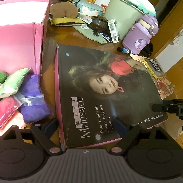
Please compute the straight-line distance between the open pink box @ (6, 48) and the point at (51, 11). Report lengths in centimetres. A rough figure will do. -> roughly 32 cm
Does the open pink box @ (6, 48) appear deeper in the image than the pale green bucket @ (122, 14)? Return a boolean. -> false
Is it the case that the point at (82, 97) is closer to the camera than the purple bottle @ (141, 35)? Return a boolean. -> true
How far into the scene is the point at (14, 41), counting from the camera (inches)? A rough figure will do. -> roughly 4 in
